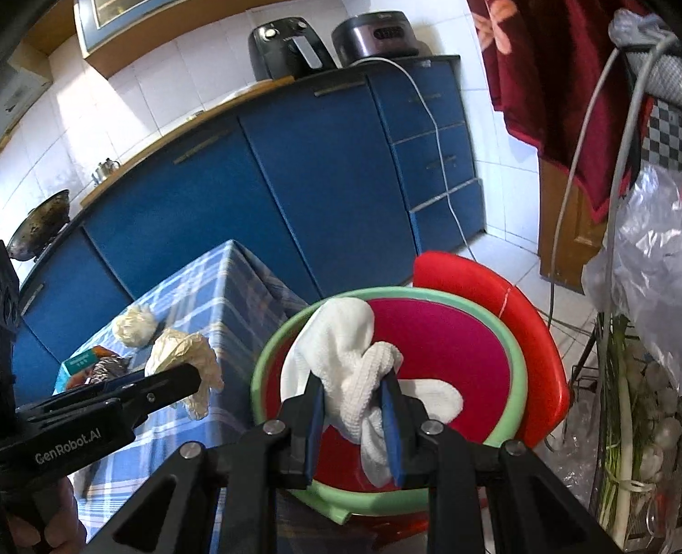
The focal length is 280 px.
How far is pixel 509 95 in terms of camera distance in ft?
1.36

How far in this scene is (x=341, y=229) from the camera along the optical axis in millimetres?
817

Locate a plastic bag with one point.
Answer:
(660,270)

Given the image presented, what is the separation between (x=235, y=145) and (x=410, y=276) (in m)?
0.75

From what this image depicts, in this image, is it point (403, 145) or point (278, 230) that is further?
point (403, 145)

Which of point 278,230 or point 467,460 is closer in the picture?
point 467,460

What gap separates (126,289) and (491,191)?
128.9 cm

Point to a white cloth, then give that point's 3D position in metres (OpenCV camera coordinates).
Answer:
(345, 352), at (0.002, 0.031, 0.111)

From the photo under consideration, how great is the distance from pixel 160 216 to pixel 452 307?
25.45 inches

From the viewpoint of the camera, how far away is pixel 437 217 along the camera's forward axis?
0.96m

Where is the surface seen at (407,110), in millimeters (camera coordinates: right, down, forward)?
(200, -527, 751)

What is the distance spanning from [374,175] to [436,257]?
532 millimetres

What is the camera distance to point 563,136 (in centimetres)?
48.0

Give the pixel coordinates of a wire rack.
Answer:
(599, 428)

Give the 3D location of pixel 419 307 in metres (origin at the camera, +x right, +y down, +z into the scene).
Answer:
(0.091, 0.035, 0.318)

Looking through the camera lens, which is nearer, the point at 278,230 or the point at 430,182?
the point at 278,230

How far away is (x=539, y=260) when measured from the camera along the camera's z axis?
0.89 metres

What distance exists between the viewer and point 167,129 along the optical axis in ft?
2.78

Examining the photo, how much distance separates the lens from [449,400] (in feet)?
0.35

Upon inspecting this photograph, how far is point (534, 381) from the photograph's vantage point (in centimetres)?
19.2

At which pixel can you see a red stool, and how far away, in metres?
[532, 334], 0.207 metres
